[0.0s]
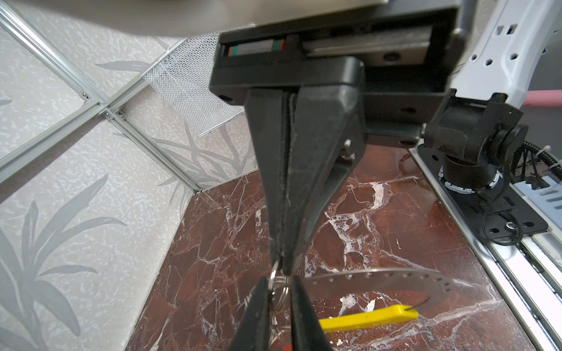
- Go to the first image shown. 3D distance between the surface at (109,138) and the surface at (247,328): 75.4 cm
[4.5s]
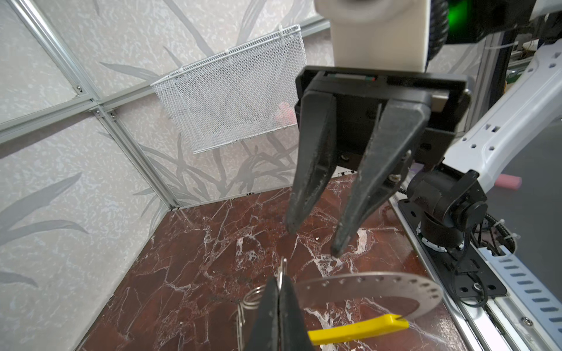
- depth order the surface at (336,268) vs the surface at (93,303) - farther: the surface at (93,303)
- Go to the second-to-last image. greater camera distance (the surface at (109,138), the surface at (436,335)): the surface at (109,138)
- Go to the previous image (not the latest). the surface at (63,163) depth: 48.8 cm
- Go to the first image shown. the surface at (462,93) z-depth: 24.1 cm
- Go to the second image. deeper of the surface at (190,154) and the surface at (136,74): the surface at (190,154)
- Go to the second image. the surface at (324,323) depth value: 32.0 cm
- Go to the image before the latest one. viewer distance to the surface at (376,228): 35.2 cm
